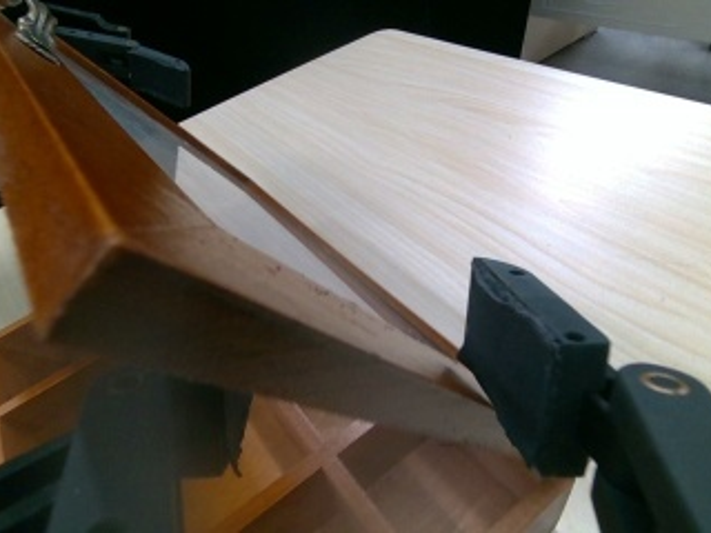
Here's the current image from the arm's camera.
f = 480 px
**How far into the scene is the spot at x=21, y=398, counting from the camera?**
24cm

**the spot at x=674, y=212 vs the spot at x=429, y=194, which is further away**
the spot at x=429, y=194

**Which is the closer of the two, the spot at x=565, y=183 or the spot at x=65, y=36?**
the spot at x=65, y=36

